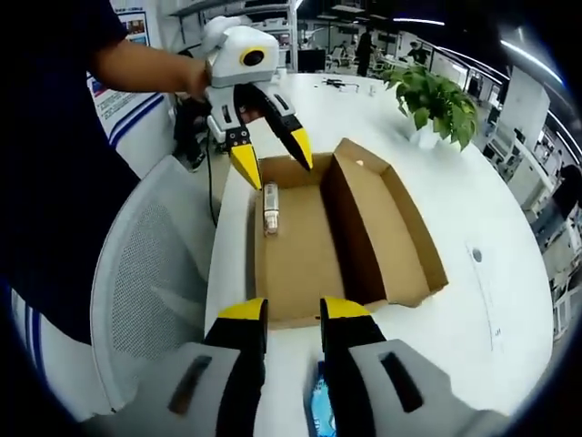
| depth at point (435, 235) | 13.4 inches. |
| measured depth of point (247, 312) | 3.4 inches. |
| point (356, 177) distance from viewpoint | 13.7 inches. |
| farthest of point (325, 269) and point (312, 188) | Point (312, 188). |
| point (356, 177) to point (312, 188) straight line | 4.3 inches. |
